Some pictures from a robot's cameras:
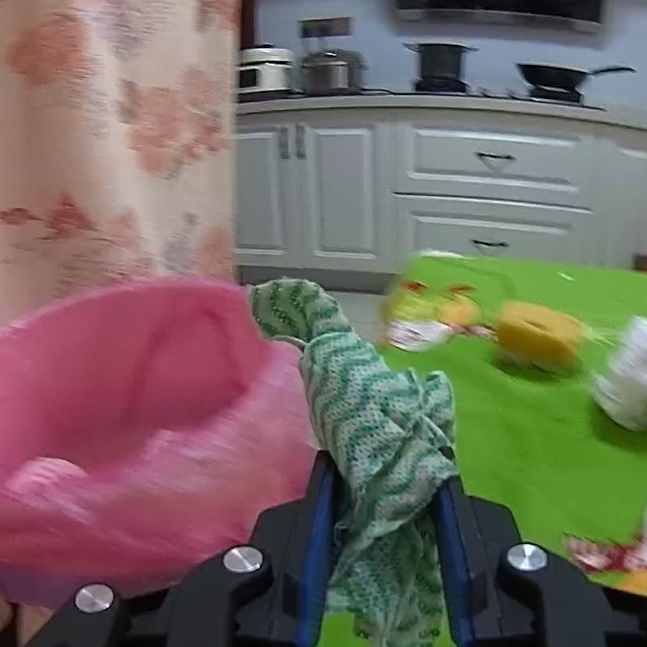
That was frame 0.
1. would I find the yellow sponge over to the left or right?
Right.
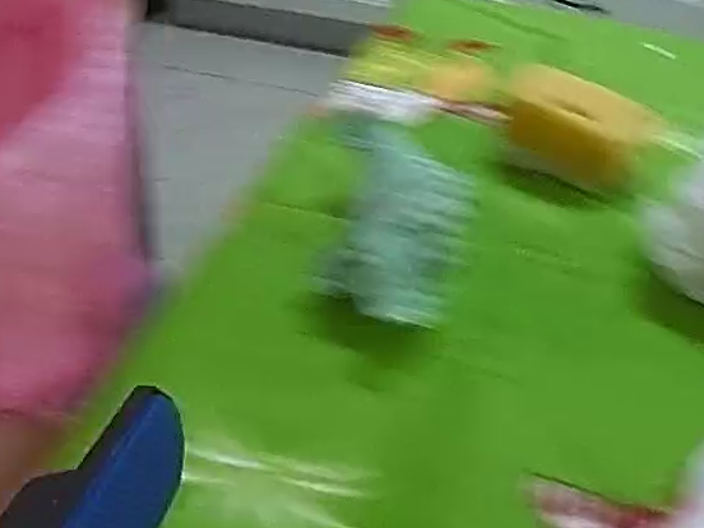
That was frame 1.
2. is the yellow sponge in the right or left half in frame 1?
Right.
